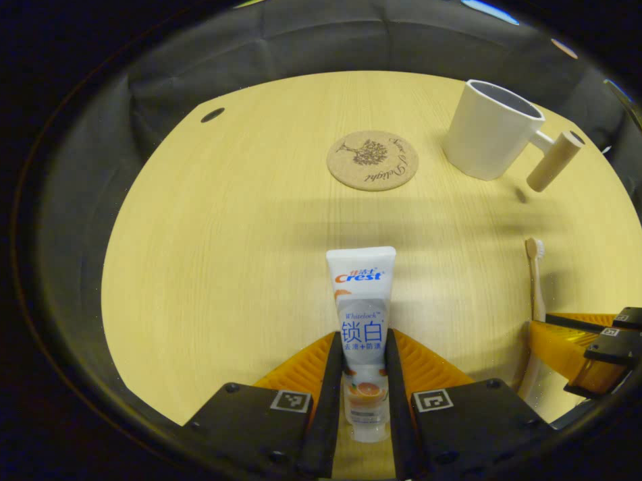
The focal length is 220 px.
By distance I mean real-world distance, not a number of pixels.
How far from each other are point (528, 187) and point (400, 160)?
0.185 metres

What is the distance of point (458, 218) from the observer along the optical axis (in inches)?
7.09

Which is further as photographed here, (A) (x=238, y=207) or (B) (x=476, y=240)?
(A) (x=238, y=207)

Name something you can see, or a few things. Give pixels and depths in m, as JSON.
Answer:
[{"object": "light wooden table", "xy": [229, 233], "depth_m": 0.217}, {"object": "round cork coaster", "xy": [372, 160], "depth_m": 0.221}, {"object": "cup", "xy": [491, 129], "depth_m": 0.126}, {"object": "white toothpaste tube", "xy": [360, 294], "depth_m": 0.113}]

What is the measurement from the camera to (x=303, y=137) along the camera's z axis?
0.259 metres

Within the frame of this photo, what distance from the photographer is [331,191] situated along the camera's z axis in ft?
0.708

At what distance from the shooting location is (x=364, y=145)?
23.4 centimetres

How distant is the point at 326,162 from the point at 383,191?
0.078 metres

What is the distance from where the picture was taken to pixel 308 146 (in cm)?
25.0

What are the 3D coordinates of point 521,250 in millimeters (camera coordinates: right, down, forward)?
(205, 11, 152)

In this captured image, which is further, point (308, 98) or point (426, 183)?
point (308, 98)

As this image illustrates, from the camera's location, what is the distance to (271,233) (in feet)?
0.683

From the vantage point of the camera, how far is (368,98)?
11.21 inches

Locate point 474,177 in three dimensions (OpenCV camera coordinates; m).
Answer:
(0.173, -0.086, 0.194)

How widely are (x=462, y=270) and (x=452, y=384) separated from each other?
0.130 meters

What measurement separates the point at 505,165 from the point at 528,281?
146 millimetres

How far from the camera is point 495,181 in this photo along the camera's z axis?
0.188 m

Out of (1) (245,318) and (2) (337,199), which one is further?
(2) (337,199)
